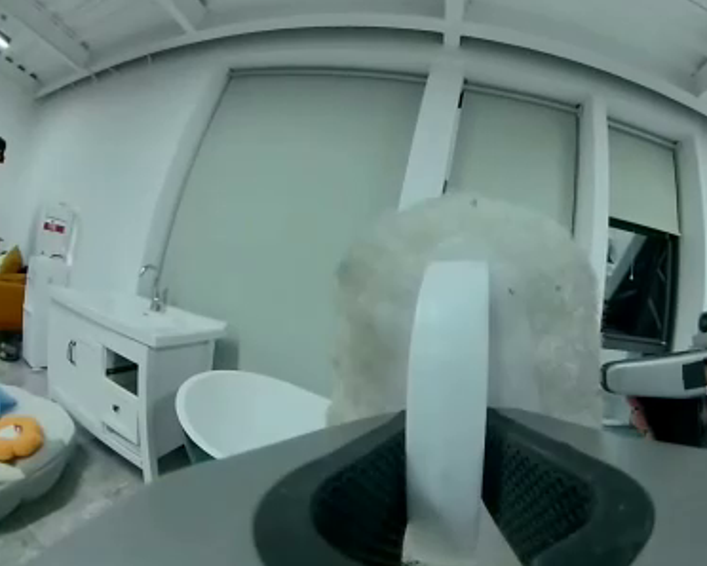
What's the range from the camera to the tub seen at (251,413), in metres?
1.27

I want to know how far the spot at pixel (544,97) is from the camera. In metres, please.
1.35

How far away from the viewer does the spot at pixel (346,113) sit, in metres?
1.70

How big is the depth gap between the spot at pixel (297,130) and the spot at pixel (590,118), in metres?
0.60

